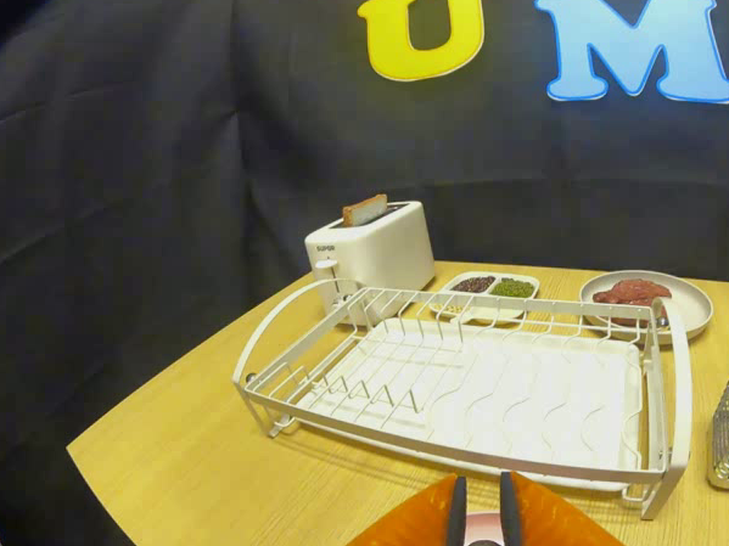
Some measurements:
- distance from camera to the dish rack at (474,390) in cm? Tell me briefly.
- Maybe 39.7 centimetres.
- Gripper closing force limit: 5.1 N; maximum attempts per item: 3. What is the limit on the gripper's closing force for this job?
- The gripper's closing force is limited to 5.1 N.
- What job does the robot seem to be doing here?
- Probably putting a dish in the rack
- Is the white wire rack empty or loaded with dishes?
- The rack is empty, with no dishes in it.
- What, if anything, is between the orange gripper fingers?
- Something pinkish with a pale rim, possibly a dish; unclear if it's gripped
